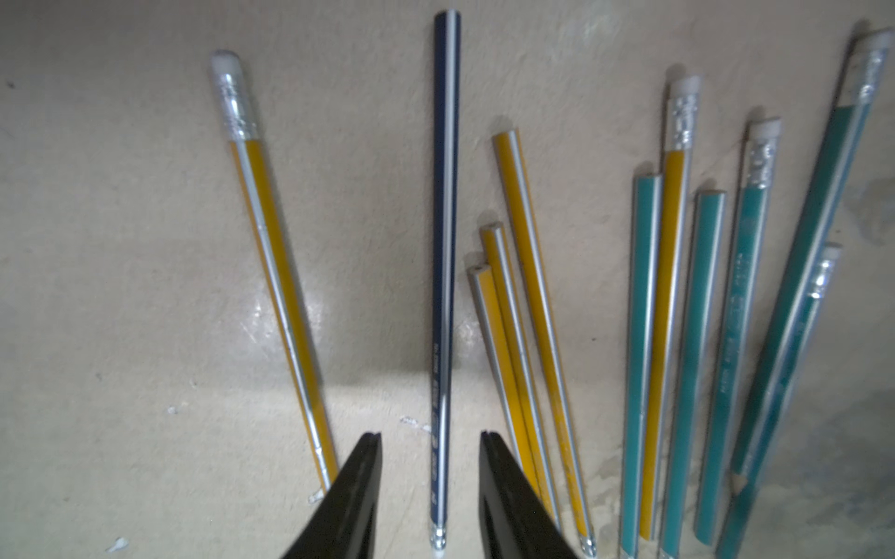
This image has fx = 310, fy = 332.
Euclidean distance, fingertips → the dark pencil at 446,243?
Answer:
5.9cm
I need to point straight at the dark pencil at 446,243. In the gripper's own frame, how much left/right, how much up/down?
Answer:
0.3cm to the right, 5.3cm up
